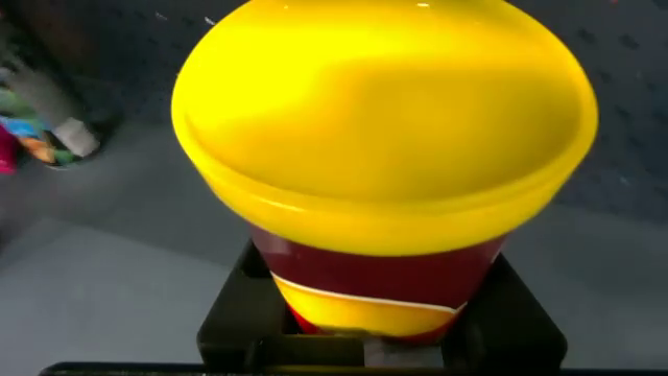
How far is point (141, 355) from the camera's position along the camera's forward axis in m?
0.257

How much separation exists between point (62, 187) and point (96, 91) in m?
0.125

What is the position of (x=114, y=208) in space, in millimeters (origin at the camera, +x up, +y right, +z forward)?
(-17, -224, 343)

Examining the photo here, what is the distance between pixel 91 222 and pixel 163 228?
0.240 ft

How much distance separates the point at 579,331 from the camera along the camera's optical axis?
0.264m

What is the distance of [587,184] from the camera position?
0.318m

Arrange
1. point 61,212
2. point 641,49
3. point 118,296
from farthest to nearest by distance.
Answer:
point 61,212 → point 118,296 → point 641,49

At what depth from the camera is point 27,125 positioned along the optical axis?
0.319 metres

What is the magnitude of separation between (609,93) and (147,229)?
0.409 m

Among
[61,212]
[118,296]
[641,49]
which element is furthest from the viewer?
[61,212]

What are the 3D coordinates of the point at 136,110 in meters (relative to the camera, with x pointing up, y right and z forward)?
(0.101, -0.247, 0.420)

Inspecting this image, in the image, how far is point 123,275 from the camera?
0.298 m

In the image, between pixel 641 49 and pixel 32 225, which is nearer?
pixel 641 49

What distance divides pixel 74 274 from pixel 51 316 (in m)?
0.037

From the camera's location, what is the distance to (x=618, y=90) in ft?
0.839

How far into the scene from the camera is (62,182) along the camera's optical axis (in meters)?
0.364

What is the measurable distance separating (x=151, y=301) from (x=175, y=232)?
0.067 m

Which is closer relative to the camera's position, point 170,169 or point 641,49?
point 641,49

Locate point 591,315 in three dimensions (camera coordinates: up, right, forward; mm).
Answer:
(-98, 201, 271)

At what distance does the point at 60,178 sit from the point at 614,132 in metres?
0.533

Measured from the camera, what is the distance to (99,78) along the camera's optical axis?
0.400 meters

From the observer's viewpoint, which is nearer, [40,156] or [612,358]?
[612,358]

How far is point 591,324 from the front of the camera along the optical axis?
0.877 feet
